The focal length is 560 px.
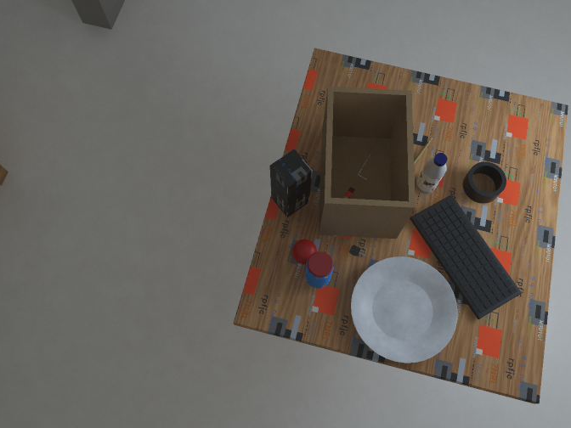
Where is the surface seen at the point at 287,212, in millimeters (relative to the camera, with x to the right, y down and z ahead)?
(6, -3, 1424)

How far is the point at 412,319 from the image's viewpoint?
136.3 centimetres

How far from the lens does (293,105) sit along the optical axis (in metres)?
2.394

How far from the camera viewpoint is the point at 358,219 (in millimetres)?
1322

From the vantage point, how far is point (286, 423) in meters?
1.950

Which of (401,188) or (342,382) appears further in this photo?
(342,382)

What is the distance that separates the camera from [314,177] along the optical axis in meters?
1.499

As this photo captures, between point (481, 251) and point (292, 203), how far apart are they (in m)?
0.492

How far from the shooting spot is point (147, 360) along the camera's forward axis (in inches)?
79.67

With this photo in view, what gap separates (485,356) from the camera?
133.7cm

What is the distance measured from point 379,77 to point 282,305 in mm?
711

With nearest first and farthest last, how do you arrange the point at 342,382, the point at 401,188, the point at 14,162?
the point at 401,188
the point at 342,382
the point at 14,162

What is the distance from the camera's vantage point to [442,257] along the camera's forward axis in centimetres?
140.7

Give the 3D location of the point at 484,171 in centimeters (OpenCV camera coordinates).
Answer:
(53.0, -11.4, 148.9)

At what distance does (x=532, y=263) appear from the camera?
141.7 centimetres

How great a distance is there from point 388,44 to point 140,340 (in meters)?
1.628

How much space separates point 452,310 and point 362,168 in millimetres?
431

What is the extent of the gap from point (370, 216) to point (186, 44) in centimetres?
155.6

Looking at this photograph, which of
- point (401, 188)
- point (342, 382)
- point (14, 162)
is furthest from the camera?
point (14, 162)

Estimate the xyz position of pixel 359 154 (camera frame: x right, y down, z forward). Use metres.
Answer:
(0.201, -0.162, 1.520)

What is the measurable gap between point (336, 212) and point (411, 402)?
3.314ft
